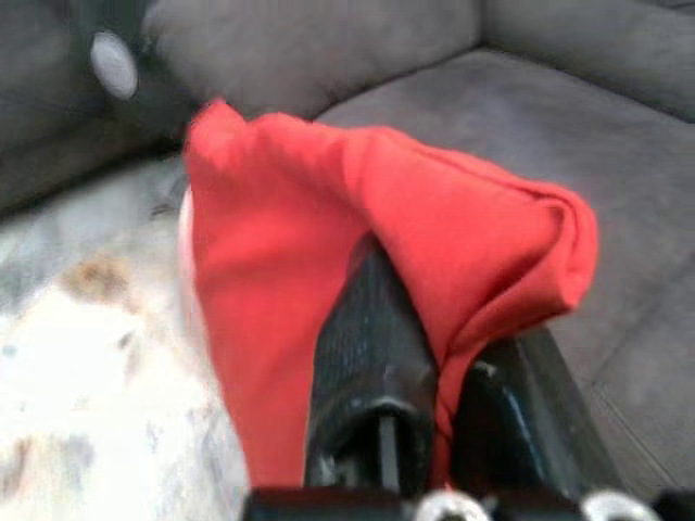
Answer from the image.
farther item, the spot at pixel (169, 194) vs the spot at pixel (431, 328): the spot at pixel (169, 194)
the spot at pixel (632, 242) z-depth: 483 mm
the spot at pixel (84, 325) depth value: 929 mm
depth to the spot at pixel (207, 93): 592 mm
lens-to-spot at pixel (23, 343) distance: 898 mm
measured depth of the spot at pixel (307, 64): 613 mm
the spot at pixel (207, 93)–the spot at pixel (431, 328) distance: 610 mm
